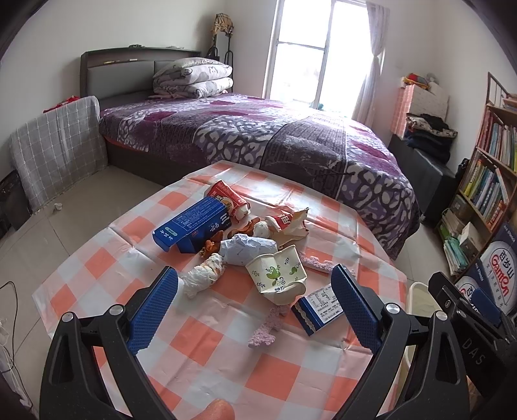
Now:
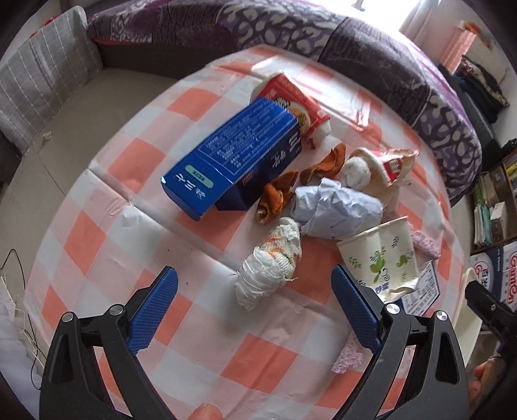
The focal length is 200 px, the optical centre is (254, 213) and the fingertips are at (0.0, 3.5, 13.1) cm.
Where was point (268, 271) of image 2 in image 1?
[200, 272]
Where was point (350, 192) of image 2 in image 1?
[249, 236]
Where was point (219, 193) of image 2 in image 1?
[179, 238]
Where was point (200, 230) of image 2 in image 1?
[169, 261]
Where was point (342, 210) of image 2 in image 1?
[241, 243]
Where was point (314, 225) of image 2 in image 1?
[228, 254]
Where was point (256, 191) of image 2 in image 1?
[201, 244]
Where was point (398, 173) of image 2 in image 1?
[289, 223]
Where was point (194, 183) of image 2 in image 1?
[168, 234]
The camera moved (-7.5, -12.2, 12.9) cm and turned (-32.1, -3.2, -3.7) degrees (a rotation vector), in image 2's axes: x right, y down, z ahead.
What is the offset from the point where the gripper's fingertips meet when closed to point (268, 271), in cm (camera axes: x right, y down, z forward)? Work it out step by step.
Match in image 1: (200, 272)
Lens distortion: small
Corrected for the turn = (200, 272) rotated by (32.1, 3.2, 3.7) degrees = (212, 154)
Parallax in y = 154 − 271 = -117 px
Pixels from centre = 154 − 213 = -59 px
Depth = (focal length × move down − pixels from centre × move ahead) / parallax = (200 × (-12.2) − (-59) × 12.9) / (-117) = (-2440 − (-761.1)) / (-117) = -1678.9 / (-117) = 14.3 cm
Right of the camera ≈ 1.1 cm
Down from the camera ≈ 4.3 cm
Offset = (right, down, depth) − fingertips = (1.1, 4.3, 14.3) − (0.0, 3.5, 13.1) = (1.1, 0.8, 1.2) cm
Would closing now pinch that exact spot? maybe
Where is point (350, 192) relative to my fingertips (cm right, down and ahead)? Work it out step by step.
Match in image 1: (249, 236)
Lens distortion: too large to triangulate
Depth ≈ 16.7 cm
Right of the camera ≈ 8.8 cm
Down from the camera ≈ -1.9 cm
Offset = (right, down, depth) − fingertips = (8.8, -1.9, 16.7) − (0.0, 3.5, 13.1) = (8.8, -5.4, 3.6) cm
Would closing now pinch that exact spot? no
